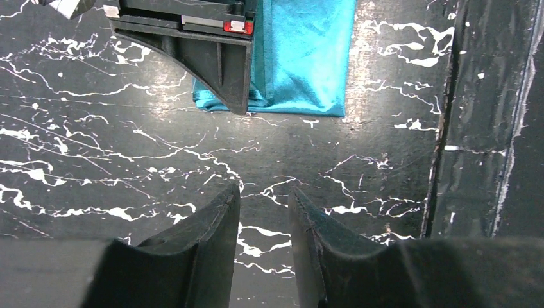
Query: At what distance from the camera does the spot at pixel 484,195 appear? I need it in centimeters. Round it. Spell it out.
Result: twenty-nine centimetres
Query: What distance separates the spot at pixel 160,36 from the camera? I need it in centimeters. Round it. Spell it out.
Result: twenty centimetres
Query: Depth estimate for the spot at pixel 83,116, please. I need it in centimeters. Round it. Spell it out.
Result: thirty-one centimetres
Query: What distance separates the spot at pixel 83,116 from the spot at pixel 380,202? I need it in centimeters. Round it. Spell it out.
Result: thirty-five centimetres
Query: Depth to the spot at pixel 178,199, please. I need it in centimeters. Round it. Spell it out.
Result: thirty-two centimetres
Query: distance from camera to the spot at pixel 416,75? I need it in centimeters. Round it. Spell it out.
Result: twenty-eight centimetres
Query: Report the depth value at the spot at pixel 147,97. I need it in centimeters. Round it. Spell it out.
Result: thirty centimetres
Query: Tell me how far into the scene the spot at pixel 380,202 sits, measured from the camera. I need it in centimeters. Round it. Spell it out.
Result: thirty centimetres
